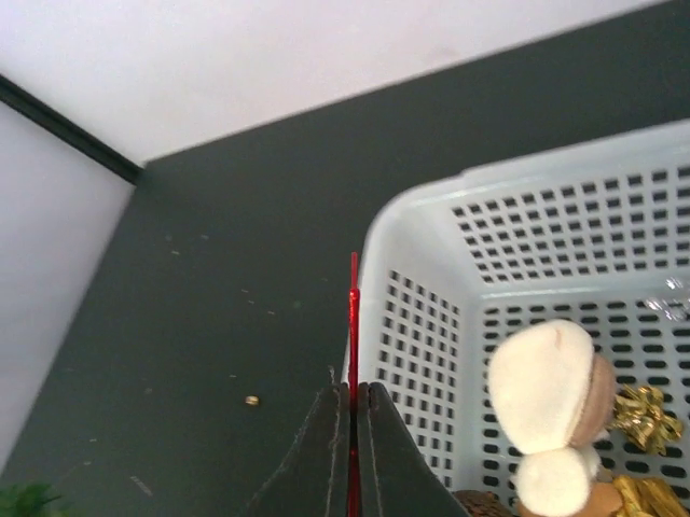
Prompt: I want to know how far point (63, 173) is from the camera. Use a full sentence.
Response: The camera sees point (63, 173) at a depth of 28.6 inches.

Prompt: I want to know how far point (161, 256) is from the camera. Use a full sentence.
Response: The camera sees point (161, 256) at a depth of 24.1 inches.

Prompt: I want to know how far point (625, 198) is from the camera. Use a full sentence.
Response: The camera sees point (625, 198) at a depth of 8.9 inches.

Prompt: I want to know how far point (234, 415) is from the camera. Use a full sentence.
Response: The camera sees point (234, 415) at a depth of 16.1 inches.

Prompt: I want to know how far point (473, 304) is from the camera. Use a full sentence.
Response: The camera sees point (473, 304) at a depth of 12.5 inches.

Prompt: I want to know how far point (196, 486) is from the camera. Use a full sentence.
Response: The camera sees point (196, 486) at a depth of 15.6 inches.

